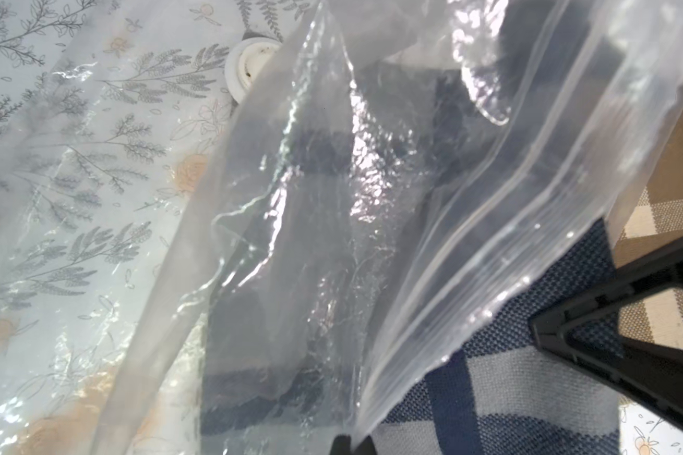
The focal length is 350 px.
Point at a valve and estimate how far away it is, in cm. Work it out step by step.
Location: (248, 68)
Endpoints: (227, 88), (263, 37)
Size in the image = √((263 - 227)² + (88 - 37)²) = 62 px
Actual size ≈ 4.8 cm
Depth = focal length × actual size / size in the image = 350 × 4.8 / 62 = 27.1 cm
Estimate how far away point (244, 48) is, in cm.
25.8
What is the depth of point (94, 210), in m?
0.227
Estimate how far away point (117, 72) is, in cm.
24.1
